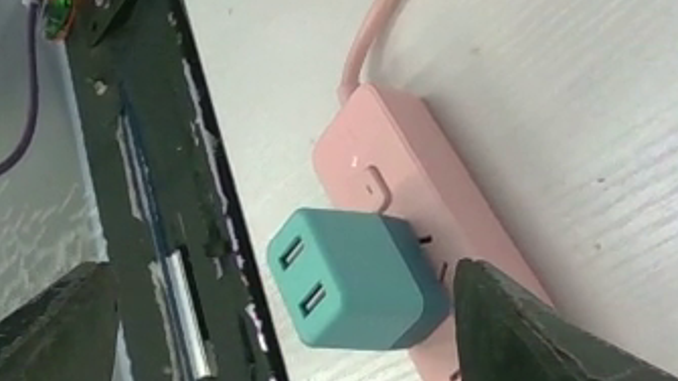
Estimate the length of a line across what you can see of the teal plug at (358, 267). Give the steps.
True size ~ 4.4 cm
Opposite edges: (355, 348), (361, 211)
Size in the image = sqrt((361 - 355)**2 + (348 - 211)**2) = 137 px
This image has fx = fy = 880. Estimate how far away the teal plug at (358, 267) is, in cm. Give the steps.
Depth = focal length * true size / size in the image = 880 * 4.4 / 137 = 28.3 cm
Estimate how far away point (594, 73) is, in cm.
28.0
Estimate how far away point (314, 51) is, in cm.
39.1
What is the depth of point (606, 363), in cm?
9.7
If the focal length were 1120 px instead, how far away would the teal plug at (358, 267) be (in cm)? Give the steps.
Depth = focal length * true size / size in the image = 1120 * 4.4 / 137 = 36.0 cm
